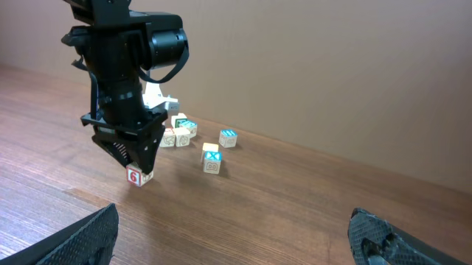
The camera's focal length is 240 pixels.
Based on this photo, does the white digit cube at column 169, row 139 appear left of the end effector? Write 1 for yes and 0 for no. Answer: 1
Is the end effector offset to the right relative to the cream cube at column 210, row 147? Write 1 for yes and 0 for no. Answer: 1
